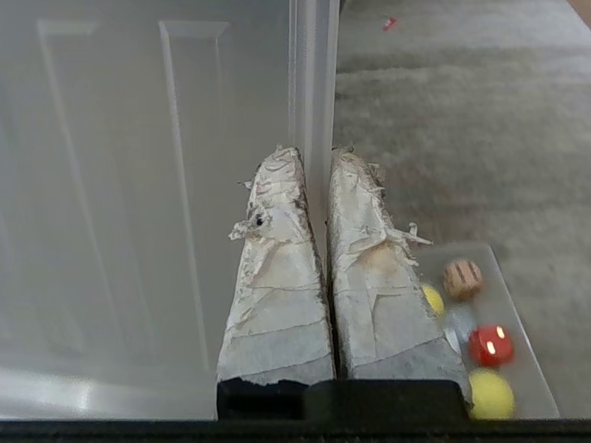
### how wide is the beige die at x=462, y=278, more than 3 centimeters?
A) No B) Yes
B

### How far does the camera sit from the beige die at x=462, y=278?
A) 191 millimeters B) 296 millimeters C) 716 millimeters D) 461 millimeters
C

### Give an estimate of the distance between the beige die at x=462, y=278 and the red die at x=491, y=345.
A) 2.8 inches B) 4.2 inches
B

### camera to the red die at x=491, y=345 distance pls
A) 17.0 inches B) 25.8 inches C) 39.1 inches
B

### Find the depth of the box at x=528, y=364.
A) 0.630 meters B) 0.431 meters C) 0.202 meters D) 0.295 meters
A

